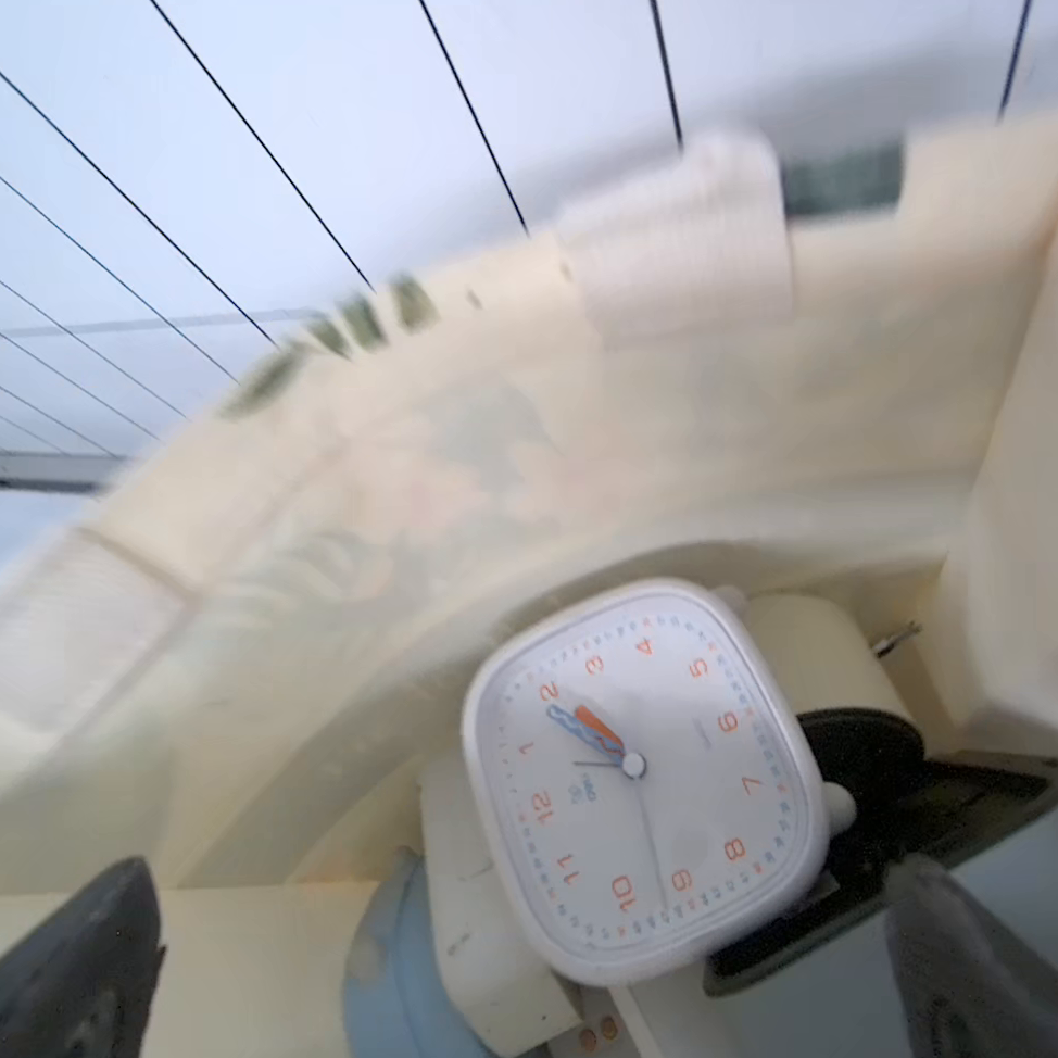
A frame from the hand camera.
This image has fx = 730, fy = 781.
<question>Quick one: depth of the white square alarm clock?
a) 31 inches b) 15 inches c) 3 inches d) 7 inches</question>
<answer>d</answer>
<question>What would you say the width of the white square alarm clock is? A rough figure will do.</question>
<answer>3 inches</answer>
